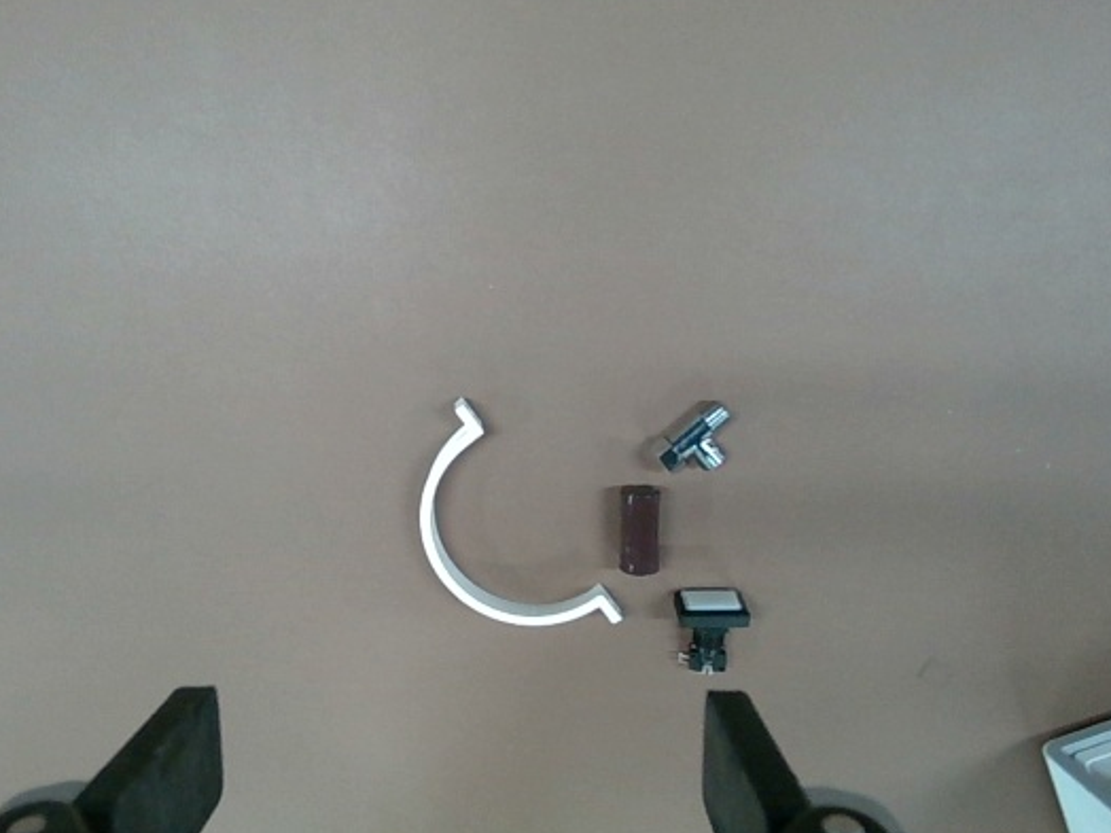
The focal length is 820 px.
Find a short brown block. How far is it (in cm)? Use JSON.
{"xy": [637, 526], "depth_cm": 59.0}
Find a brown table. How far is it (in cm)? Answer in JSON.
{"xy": [253, 185], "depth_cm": 56.7}
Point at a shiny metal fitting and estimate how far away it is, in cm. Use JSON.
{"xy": [694, 435], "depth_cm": 58.1}
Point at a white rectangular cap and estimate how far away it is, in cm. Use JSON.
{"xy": [707, 613], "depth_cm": 59.6}
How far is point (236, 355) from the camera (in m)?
0.59
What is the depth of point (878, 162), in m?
0.56
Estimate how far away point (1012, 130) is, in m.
0.55
